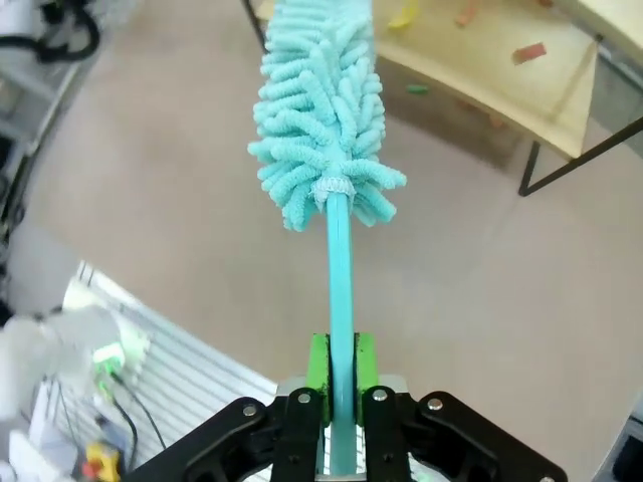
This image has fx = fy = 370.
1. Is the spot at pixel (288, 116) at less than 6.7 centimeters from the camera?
no
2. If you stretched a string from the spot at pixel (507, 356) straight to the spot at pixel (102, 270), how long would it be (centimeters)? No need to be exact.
64 centimeters
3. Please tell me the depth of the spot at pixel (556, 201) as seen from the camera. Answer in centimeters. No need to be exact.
42 centimeters
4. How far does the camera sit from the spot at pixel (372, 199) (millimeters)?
154 millimeters
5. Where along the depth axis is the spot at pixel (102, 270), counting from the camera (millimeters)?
563 millimeters
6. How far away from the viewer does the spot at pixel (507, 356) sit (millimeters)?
425 millimeters
